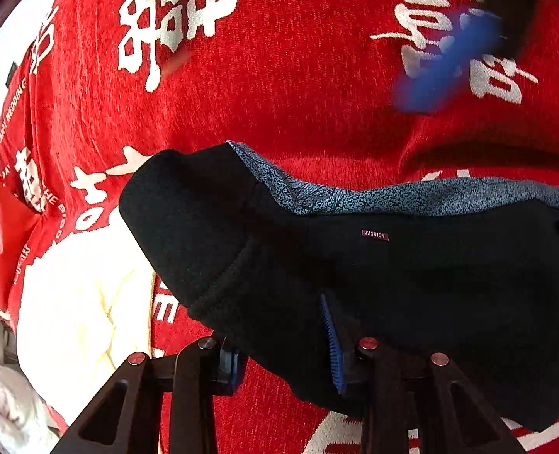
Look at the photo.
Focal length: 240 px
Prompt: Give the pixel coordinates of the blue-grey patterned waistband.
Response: (344, 197)

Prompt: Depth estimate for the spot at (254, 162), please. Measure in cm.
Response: 18.1

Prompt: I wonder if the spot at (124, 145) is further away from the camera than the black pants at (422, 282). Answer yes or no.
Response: Yes

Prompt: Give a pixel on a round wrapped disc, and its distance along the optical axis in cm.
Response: No round wrapped disc visible

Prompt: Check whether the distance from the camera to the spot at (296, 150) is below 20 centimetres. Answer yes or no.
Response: No

